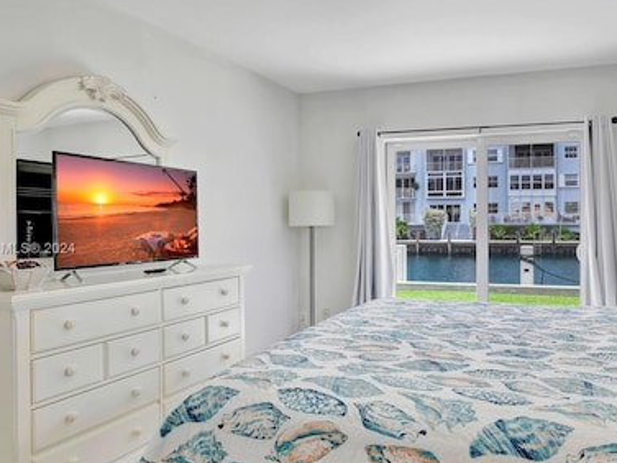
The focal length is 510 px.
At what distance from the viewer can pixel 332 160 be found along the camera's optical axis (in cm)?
501

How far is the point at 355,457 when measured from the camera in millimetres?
1275

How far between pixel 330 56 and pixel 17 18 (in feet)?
6.47

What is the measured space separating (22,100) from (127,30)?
0.90 m

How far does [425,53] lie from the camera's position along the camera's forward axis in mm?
3770

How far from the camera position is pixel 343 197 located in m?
4.97

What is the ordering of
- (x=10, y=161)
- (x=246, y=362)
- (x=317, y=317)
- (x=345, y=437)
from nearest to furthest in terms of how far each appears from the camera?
1. (x=345, y=437)
2. (x=246, y=362)
3. (x=10, y=161)
4. (x=317, y=317)

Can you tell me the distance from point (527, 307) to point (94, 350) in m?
2.18

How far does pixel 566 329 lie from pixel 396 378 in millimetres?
1084

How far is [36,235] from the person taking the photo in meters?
2.73

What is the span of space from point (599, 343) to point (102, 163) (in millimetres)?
2653

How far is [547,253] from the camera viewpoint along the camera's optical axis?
420 cm

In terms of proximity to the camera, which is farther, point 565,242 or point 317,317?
point 317,317

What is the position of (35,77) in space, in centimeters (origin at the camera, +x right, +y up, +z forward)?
(-133, 76, 285)

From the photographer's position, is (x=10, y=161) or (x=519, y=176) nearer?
(x=10, y=161)

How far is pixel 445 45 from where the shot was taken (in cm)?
358

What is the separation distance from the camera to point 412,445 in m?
1.22

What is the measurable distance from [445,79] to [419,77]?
0.24 m

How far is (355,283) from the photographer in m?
4.73

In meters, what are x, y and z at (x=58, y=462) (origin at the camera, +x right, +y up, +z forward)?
(-1.03, -0.98, 2.33)

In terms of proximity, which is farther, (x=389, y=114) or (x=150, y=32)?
(x=389, y=114)

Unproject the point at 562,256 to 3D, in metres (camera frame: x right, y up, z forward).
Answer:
(2.19, -0.22, 4.14)

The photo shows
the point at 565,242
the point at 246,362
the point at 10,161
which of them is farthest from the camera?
the point at 565,242
